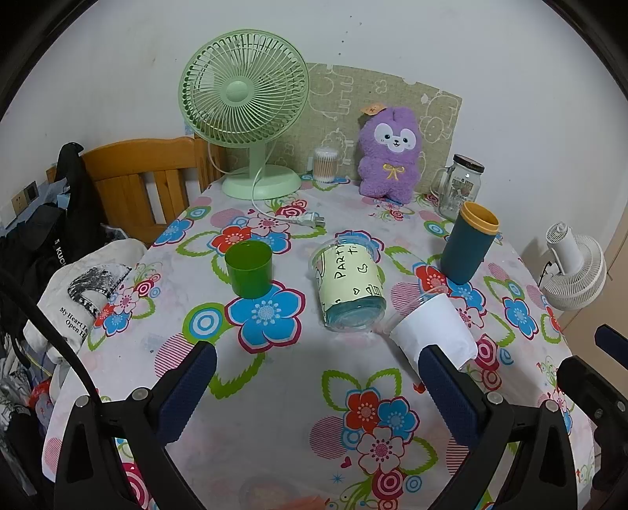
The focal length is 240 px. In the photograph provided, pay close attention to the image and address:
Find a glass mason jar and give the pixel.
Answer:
(459, 186)

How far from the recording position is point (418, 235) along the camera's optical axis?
401mm

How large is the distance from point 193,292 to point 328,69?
526 mm

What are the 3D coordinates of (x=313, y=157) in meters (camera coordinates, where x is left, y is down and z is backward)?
(0.005, -0.271, -0.517)

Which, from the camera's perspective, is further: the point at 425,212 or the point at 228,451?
the point at 425,212

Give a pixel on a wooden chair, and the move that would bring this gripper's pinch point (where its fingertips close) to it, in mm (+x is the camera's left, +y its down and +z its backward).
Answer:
[137, 180], offset (556, -326, -427)

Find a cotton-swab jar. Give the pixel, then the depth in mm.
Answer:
[325, 164], 509 mm

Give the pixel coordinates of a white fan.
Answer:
(575, 266)

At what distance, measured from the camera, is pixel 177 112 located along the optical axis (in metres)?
0.444

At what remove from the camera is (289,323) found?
0.808 feet

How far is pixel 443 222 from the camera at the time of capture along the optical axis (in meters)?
0.455

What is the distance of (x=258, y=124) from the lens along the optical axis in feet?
1.071

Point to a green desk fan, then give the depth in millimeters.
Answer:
[243,106], 292 millimeters

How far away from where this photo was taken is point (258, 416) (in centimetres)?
17.2

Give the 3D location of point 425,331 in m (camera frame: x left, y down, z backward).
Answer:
(-0.091, 0.048, -0.183)

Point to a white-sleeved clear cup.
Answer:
(429, 329)

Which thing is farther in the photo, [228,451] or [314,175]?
[314,175]

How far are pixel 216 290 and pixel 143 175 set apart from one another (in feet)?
1.998

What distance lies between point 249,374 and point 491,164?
0.729 meters

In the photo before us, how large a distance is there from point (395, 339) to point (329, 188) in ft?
1.302

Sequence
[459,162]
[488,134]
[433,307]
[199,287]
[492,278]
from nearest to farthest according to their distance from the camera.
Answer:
1. [433,307]
2. [199,287]
3. [492,278]
4. [459,162]
5. [488,134]

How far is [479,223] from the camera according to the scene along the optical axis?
0.246 metres

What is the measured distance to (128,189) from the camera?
574 millimetres
